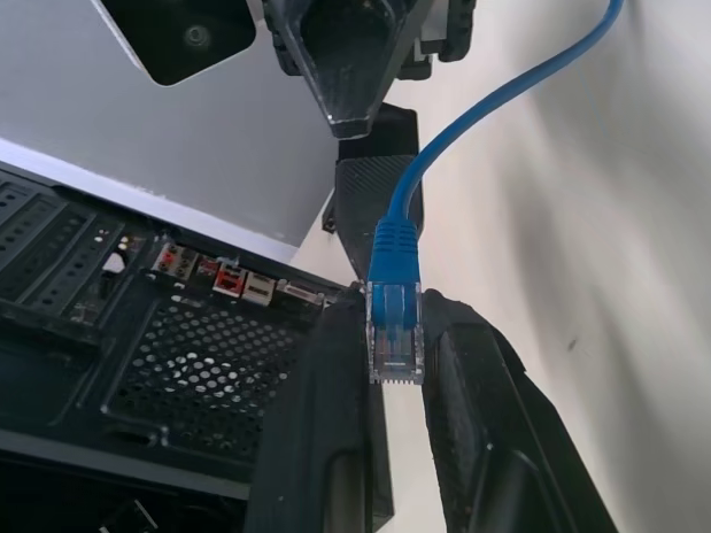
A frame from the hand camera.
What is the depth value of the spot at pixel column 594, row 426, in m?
0.148 m
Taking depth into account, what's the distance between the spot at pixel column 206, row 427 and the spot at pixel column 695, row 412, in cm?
20.7 cm
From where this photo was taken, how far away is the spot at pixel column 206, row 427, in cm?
23.2 cm
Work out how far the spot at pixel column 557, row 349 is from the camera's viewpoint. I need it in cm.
17.5 cm
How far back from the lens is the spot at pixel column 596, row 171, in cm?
19.0 cm
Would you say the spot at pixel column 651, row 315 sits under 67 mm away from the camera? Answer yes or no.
no
